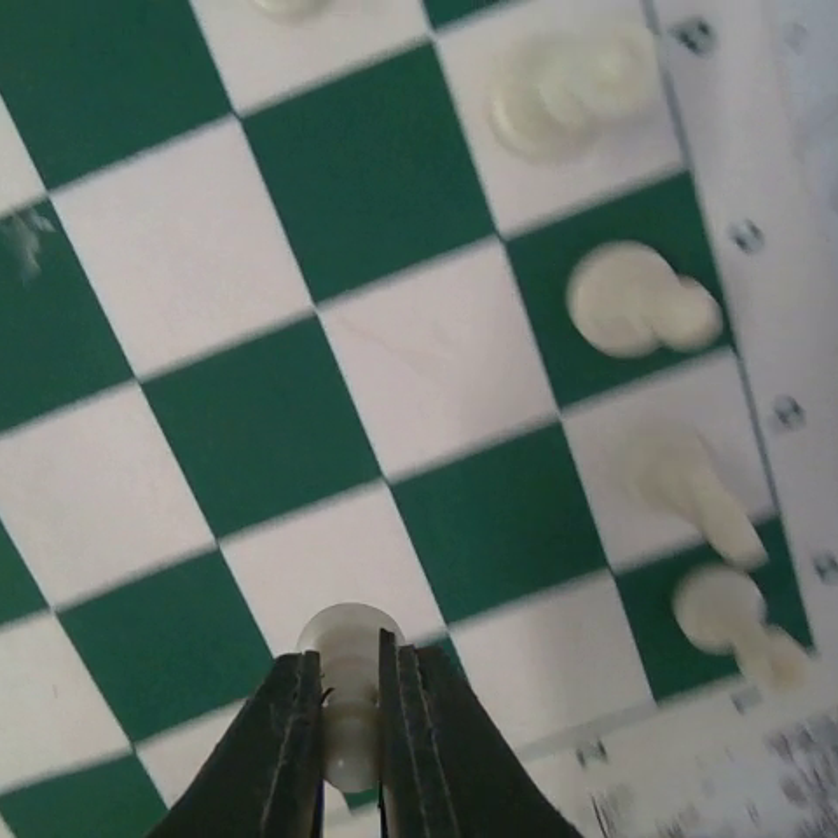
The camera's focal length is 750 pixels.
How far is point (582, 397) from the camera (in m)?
0.15
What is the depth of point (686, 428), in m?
0.15
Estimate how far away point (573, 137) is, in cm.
13.6
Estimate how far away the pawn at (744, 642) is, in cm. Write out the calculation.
Actual span ~ 2.9 cm
Opposite edges: (693, 573), (779, 690)
Span in pixels = sqrt((779 - 693)**2 + (690 - 573)**2) = 145 px
Distance = focal length * actual span / span in pixels = 750 * 2.9 / 145 = 15.0 cm
